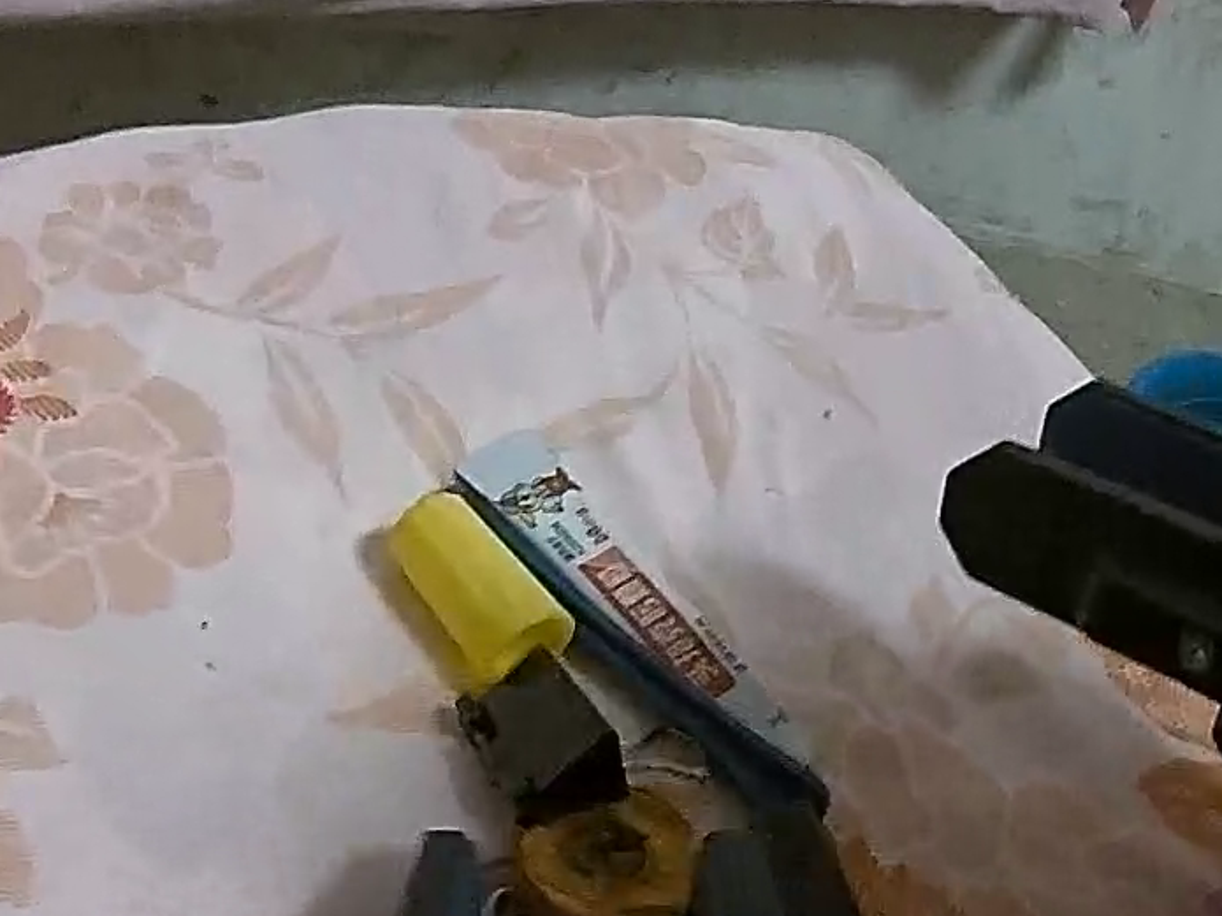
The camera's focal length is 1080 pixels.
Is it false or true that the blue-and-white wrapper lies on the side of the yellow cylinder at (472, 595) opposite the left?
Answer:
true
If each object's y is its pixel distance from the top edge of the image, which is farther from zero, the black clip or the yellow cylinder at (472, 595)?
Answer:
the black clip
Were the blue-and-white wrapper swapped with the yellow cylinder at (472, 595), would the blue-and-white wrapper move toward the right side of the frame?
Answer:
no
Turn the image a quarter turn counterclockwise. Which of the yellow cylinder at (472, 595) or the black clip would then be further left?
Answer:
the yellow cylinder
